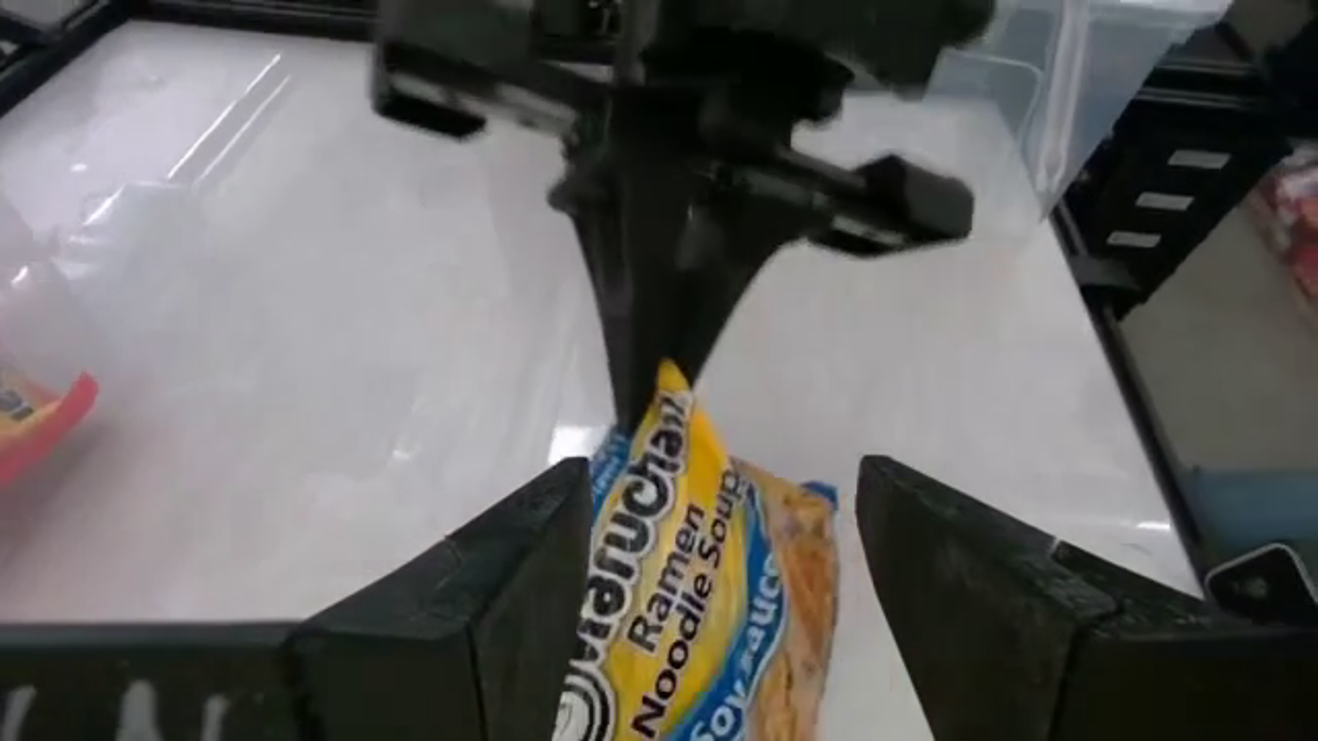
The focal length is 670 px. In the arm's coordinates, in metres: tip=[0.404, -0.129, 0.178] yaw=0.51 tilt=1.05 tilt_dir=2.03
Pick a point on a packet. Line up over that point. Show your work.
Packet: at (690, 587)
Spot straight below the gripper: (684, 632)
Gap right in the picture ≈ 0.002 m
Gap up in the picture ≈ 0.010 m
Picture right, in the arm's axes = (cos(yaw), sin(yaw)) = (cos(0.51), sin(0.51)) = (0.873, 0.488)
Picture up, in the arm's axes = (-sin(yaw), cos(yaw)) = (-0.488, 0.873)
Move = gap right × picture right + gap up × picture up = 0.002 × (0.873, 0.488) + 0.010 × (-0.488, 0.873) = (-0.003, 0.010) m
Goal = tip + move = (0.404, -0.129) + (-0.003, 0.010) = (0.401, -0.119) m
Length of the move = √((-0.003)² + 0.010²) = 0.010 m
Already lined up (within 0.02 m)? 0.010 < 0.02, so yes
